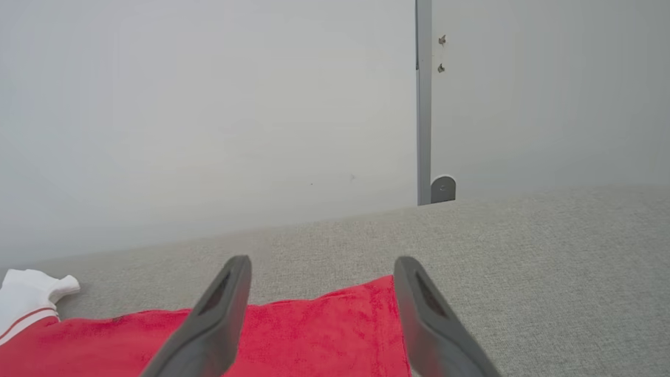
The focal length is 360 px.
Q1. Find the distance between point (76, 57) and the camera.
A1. about 0.461 m

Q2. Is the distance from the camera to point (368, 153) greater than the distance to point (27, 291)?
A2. yep

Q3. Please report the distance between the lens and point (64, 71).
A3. about 0.468 m

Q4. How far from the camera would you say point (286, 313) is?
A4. about 0.267 m

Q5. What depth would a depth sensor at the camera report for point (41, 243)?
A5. about 0.598 m

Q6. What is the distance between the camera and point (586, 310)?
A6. about 0.250 m

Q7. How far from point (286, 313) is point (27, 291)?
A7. about 0.263 m

